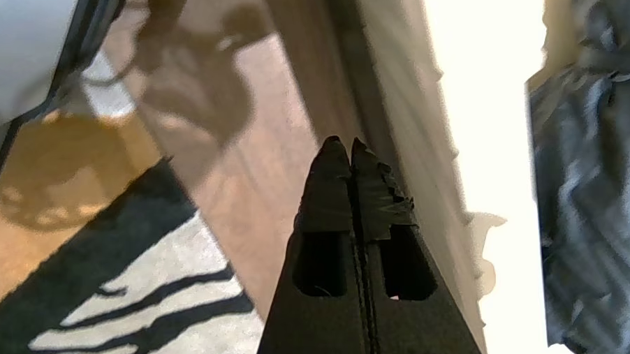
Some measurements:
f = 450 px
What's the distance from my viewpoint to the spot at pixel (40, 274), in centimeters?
62.4 cm.
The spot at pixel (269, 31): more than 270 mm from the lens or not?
Yes.
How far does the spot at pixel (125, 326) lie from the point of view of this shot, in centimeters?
68.4 cm.
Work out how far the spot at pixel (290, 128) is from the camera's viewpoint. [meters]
0.553 m.
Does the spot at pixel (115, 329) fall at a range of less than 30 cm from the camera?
No.
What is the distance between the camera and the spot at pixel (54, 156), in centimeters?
54.1 cm.
